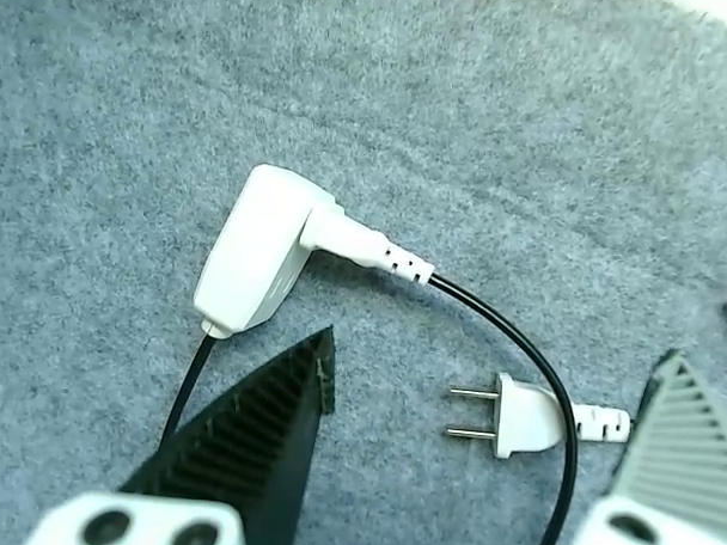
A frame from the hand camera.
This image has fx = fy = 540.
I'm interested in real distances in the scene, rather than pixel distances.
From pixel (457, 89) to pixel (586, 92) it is 0.038 metres.
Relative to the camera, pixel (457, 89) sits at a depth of 0.169 metres.
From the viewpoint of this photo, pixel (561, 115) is 0.164 metres away.
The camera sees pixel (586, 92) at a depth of 0.163 metres.
